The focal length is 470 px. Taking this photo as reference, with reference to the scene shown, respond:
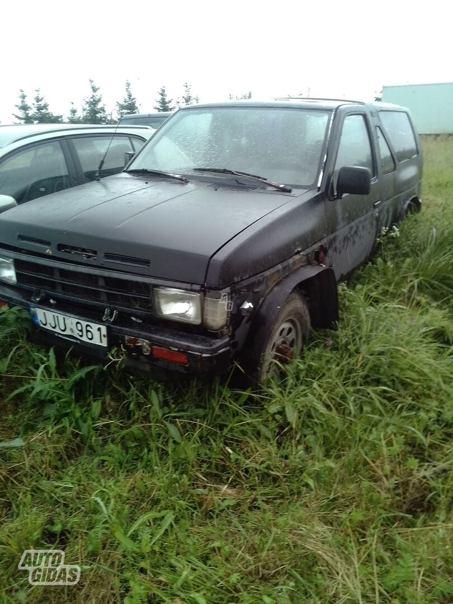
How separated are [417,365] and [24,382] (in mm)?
2332

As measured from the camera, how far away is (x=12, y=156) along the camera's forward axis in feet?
13.3

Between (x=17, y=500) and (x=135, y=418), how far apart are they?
669mm

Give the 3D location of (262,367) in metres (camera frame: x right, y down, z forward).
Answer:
(0.19, 0.35, 2.53)

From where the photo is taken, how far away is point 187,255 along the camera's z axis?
2.18 m

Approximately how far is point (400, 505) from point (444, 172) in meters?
9.73

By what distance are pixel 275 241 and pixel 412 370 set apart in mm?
1189

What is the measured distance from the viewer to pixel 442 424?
2557 millimetres

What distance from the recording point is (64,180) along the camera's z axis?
444cm

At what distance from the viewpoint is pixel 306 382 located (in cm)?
276

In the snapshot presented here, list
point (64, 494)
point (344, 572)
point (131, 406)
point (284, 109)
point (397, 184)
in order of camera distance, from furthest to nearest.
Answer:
point (397, 184)
point (284, 109)
point (131, 406)
point (64, 494)
point (344, 572)

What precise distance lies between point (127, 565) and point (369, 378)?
5.50 ft

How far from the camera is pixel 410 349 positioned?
9.73 ft

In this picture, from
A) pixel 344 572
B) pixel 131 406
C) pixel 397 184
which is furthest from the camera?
pixel 397 184

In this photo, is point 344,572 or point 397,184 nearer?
point 344,572

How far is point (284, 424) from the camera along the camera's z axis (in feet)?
8.25

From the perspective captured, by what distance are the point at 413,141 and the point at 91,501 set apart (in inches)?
201

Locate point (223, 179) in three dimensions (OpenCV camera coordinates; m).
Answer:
(-0.02, -0.80, 3.11)

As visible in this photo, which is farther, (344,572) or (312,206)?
(312,206)

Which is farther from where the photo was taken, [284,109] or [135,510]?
[284,109]

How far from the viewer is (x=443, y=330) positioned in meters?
3.35

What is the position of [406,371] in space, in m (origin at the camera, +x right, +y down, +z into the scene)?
(1.07, 0.41, 2.82)

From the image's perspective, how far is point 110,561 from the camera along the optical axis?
1857 millimetres
